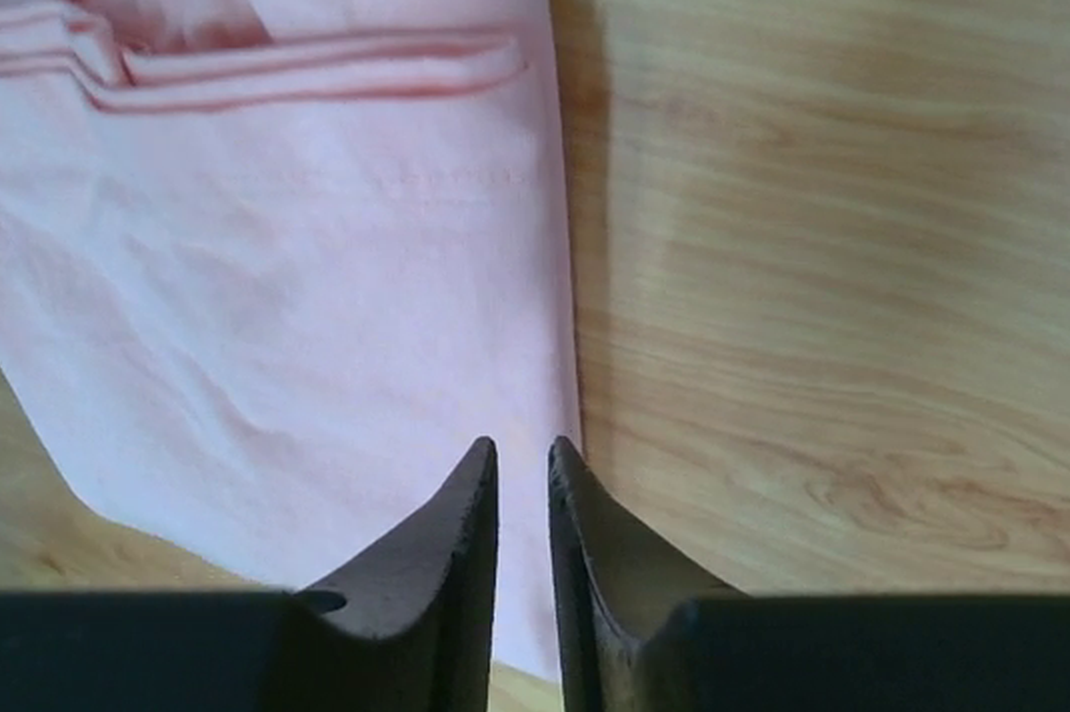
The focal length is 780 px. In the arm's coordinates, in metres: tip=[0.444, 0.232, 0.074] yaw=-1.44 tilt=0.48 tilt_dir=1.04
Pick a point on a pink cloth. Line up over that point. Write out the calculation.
Pink cloth: pixel (229, 127)
Spot straight below the gripper: (606, 322)
Error right in the image ≈ -0.078 m
Error up in the image ≈ 0.048 m
Image right, in the arm's axes = (cos(yaw), sin(yaw)) = (cos(-1.44), sin(-1.44)) = (0.130, -0.991)
Image up, in the arm's axes = (-sin(yaw), cos(yaw)) = (0.991, 0.130)
Move = error right · image right + error up · image up = -0.078 · (0.130, -0.991) + 0.048 · (0.991, 0.130) = (0.037, 0.084) m
New position = tip + move = (0.444, 0.232) + (0.037, 0.084) = (0.481, 0.316) m
Length of the move = √(0.037² + 0.084²) = 0.092 m
Lined up before moving (within 0.02 m)? 0.092 ≥ 0.02, so no
